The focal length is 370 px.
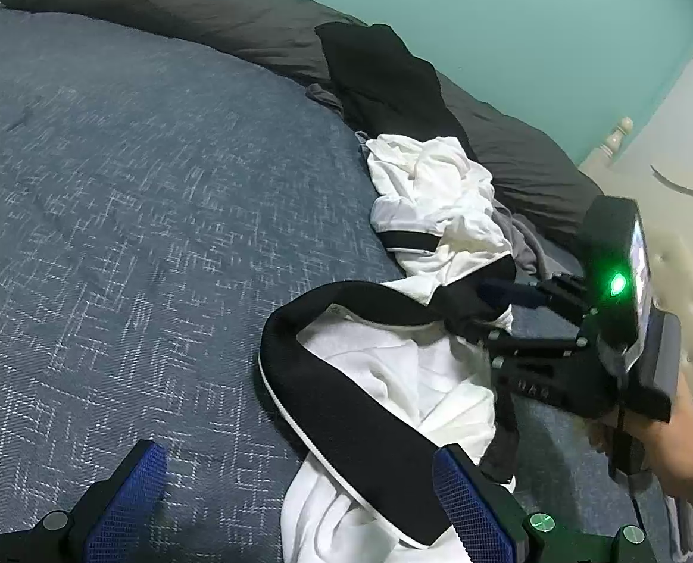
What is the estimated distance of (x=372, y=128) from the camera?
1.918ft

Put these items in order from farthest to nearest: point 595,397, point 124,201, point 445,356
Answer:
point 445,356, point 124,201, point 595,397

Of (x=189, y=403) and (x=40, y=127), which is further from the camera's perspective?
(x=40, y=127)

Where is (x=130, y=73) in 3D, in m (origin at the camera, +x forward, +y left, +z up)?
(0.356, 0.258, 0.282)

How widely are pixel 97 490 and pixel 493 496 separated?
101 millimetres

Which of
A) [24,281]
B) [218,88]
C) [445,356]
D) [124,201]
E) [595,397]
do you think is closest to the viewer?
[24,281]

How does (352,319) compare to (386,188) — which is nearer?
(352,319)

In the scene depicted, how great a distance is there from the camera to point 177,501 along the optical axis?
0.115 m

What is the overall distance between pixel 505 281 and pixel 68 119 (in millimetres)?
400

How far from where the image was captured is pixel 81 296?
0.145 m

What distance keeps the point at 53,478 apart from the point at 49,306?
8.1 centimetres

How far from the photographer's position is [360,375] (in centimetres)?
19.9

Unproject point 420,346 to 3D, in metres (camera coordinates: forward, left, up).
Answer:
(0.248, -0.052, -0.044)

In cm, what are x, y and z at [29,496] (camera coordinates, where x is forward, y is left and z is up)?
(7.9, 11.5, -7.5)

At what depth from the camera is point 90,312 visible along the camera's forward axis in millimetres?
143

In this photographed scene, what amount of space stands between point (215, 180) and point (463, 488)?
272 millimetres

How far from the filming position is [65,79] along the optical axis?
28.0cm

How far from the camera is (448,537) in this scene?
0.142m

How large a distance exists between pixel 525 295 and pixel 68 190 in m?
0.339

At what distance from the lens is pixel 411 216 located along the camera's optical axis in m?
0.328

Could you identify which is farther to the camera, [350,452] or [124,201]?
[124,201]

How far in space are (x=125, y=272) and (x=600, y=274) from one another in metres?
0.243

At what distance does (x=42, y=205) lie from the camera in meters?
0.164
